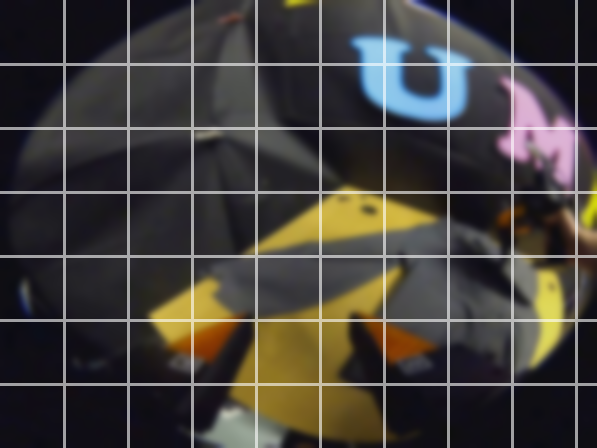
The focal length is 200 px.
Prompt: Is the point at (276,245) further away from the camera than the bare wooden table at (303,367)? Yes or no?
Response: Yes.

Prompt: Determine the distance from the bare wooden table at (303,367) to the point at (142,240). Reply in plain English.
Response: It comes to 627mm.

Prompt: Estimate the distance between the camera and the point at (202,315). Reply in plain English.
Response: Estimated at 254mm.

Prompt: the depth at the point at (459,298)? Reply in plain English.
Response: It's about 262mm away.

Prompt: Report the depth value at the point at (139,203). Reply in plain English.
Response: The depth is 469mm.

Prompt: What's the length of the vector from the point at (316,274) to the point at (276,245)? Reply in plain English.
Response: roughly 127mm

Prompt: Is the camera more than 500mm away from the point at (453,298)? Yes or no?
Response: No.

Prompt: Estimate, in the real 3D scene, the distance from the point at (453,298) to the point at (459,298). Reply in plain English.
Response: approx 18mm

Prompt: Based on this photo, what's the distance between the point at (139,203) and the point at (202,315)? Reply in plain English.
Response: It's about 467mm.

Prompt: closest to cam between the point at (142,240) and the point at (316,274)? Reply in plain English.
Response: The point at (316,274), I think.

